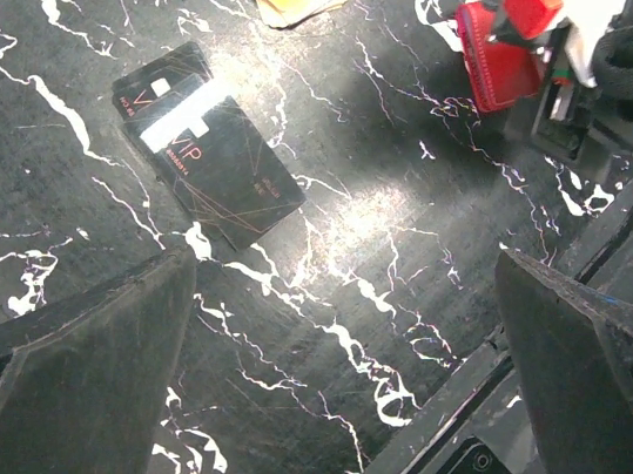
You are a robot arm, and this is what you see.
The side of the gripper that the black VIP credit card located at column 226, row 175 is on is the left.
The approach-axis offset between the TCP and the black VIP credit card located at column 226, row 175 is 12.2cm.
